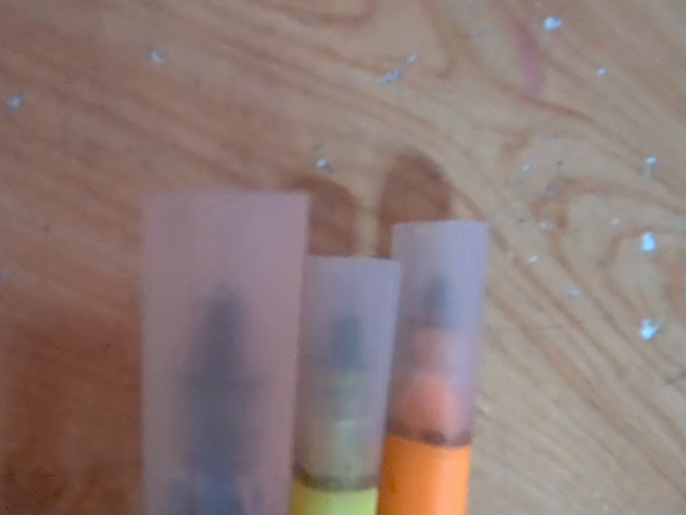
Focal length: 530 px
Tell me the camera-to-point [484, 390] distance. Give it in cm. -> 12
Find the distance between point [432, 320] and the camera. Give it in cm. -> 10
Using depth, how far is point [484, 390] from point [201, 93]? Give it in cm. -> 8
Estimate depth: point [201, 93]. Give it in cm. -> 9
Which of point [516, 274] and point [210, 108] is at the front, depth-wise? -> point [210, 108]
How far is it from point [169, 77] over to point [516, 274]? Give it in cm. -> 8
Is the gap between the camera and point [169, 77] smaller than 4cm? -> no
